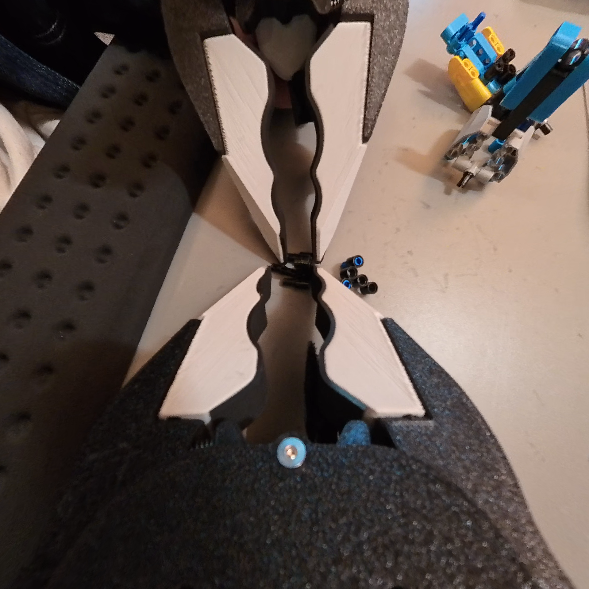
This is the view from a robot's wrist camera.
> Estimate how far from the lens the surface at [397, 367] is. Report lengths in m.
~0.075 m.
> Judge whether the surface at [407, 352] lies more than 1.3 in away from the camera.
Yes.
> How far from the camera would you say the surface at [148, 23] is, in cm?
~17.3 cm.
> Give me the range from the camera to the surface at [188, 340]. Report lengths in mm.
~85 mm.
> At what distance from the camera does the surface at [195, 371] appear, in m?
~0.074 m.
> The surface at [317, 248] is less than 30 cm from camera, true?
Yes.
